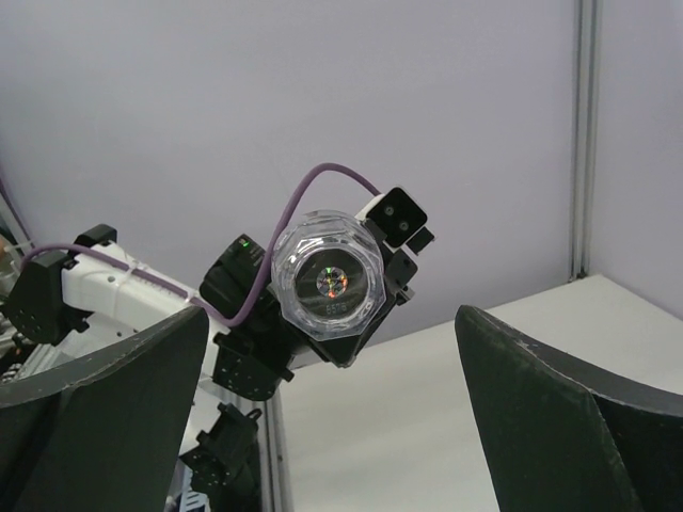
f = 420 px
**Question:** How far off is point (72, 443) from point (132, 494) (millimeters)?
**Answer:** 31 mm

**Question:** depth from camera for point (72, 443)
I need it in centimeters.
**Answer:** 7 cm

